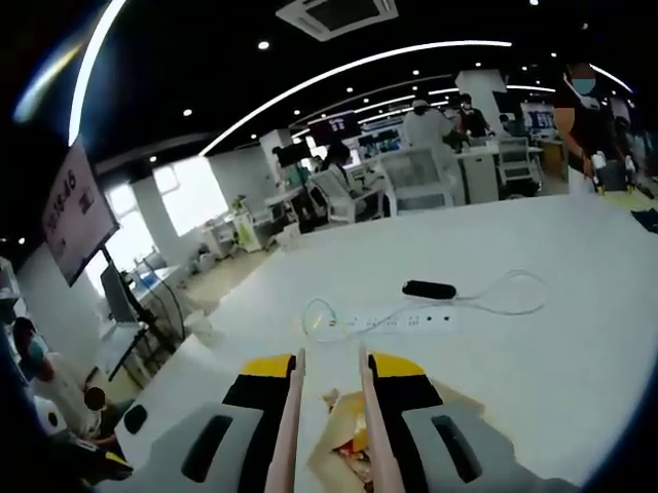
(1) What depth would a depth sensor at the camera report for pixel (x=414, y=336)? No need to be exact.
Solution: 35 cm
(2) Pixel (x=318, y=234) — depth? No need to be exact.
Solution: 104 cm
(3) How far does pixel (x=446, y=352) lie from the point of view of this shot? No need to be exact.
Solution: 29 cm
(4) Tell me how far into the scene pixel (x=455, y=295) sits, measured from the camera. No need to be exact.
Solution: 39 cm
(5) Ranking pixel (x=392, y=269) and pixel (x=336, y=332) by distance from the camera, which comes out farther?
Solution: pixel (x=392, y=269)
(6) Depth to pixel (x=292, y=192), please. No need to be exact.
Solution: 386 cm
